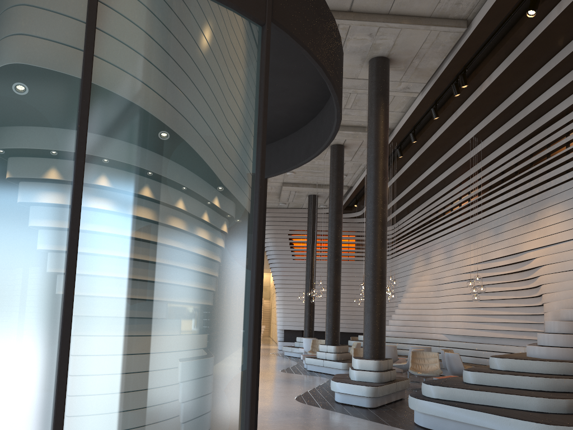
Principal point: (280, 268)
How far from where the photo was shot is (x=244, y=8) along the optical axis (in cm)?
176

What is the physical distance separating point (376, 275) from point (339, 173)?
540cm

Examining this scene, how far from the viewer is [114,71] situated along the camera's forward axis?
1.49 m

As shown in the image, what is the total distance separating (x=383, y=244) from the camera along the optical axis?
27.6 feet

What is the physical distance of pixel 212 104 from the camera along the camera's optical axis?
5.47ft

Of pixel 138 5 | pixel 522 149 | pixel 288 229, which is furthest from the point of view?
pixel 288 229

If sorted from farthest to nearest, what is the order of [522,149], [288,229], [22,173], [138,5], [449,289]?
[288,229], [449,289], [522,149], [138,5], [22,173]

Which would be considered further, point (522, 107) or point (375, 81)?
point (522, 107)

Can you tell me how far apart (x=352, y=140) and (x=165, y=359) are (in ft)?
39.7

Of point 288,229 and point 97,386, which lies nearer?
point 97,386

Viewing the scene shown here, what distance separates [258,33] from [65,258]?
108cm

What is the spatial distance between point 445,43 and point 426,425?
243 inches

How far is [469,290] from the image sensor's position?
1273 centimetres

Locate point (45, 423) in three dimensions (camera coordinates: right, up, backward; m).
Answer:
(-0.64, -0.42, -1.33)

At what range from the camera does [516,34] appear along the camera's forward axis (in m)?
7.84

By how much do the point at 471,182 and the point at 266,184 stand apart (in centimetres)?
1032

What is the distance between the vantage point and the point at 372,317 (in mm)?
8262

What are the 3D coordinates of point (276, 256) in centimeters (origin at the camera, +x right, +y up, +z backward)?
(-20, 53, -2154)

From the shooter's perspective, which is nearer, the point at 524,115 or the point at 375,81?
the point at 375,81

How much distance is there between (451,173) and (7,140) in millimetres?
13280

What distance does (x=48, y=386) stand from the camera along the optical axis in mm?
1346

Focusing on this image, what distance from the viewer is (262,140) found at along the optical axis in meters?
1.79

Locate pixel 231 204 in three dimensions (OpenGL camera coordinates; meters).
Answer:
(-0.17, 0.22, -1.70)
